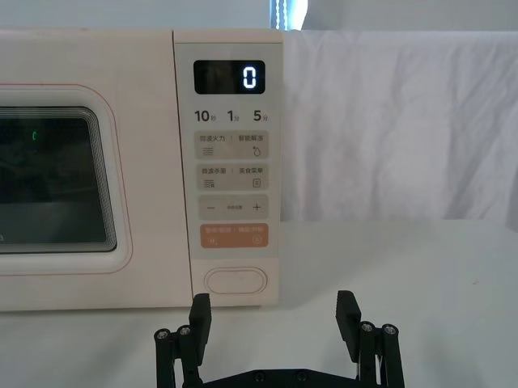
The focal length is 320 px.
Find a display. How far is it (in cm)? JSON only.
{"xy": [228, 78], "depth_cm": 23.5}
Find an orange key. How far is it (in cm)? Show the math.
Location: (235, 236)
Edge pixels: (201, 235), (268, 235)
Apparent size = 268 - 201 = 67 px
Actual size ~ 5.8 cm
Depth = focal length * actual size / apparent size = 320 * 5.8 / 67 = 27.7 cm
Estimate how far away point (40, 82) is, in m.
0.230
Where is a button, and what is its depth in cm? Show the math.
Location: (235, 280)
Edge pixels: (204, 281), (266, 280)
Apparent size = sqrt((266 - 204)**2 + (281 - 280)**2) = 62 px
Actual size ~ 5.7 cm
Depth = focal length * actual size / apparent size = 320 * 5.7 / 62 = 29.4 cm
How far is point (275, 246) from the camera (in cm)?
28.4
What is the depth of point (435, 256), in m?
0.420
